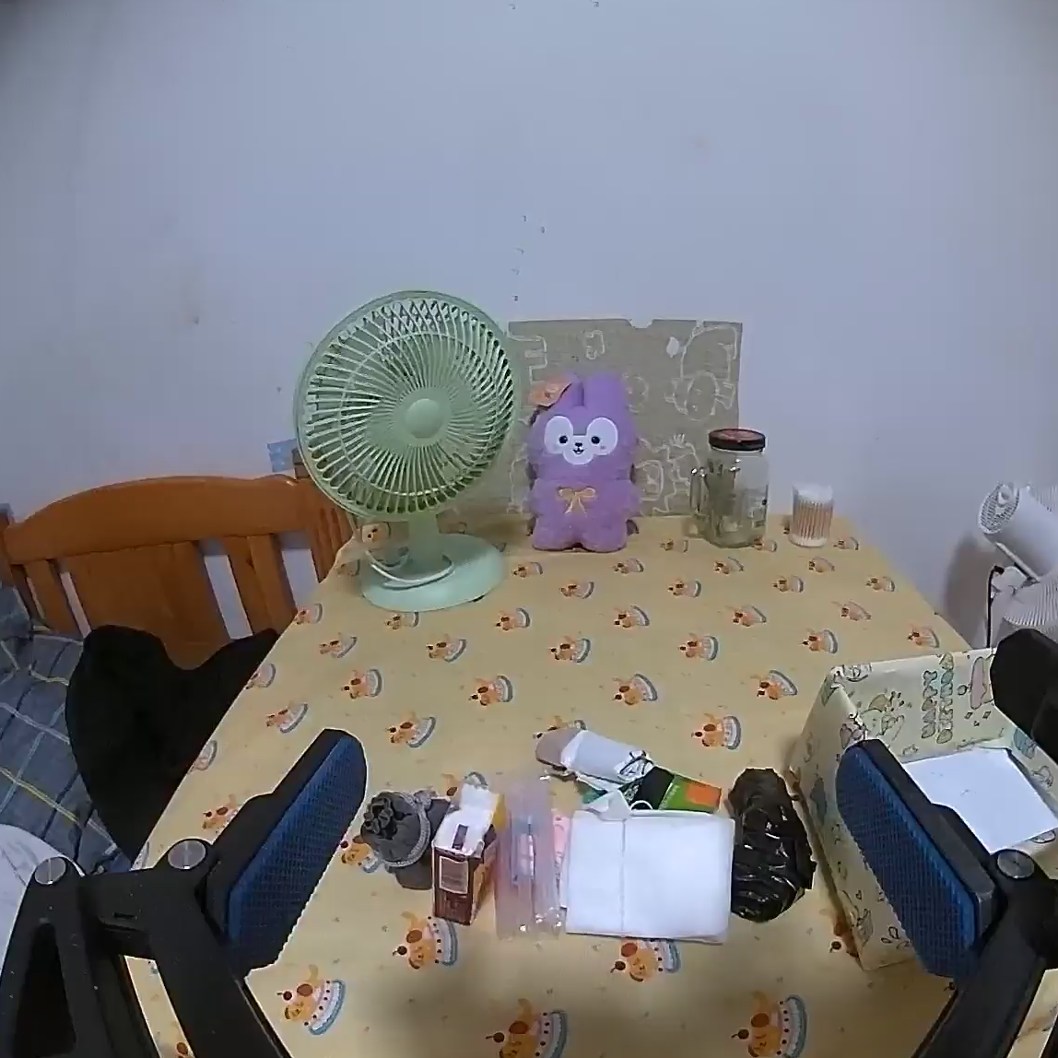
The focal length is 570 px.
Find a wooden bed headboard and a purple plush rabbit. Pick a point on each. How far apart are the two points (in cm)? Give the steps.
Wooden bed headboard: at (128, 546), depth ~ 73.5 cm
Purple plush rabbit: at (583, 496), depth ~ 67.9 cm
Difference across the image ~ 79.9 cm
Depth difference = 73.5 - 67.9 = 5.6 cm
Straight-line distance = sqrt(difference across the image**2 + depth difference**2) = sqrt(79.9**2 + 5.6**2) = 80.1 cm
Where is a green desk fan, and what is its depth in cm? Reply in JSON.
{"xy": [409, 395], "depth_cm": 45.2}
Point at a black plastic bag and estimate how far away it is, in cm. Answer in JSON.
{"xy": [773, 853], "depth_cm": 27.3}
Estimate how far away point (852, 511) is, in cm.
82.9
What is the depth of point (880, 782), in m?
0.085
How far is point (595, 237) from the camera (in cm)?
64.4
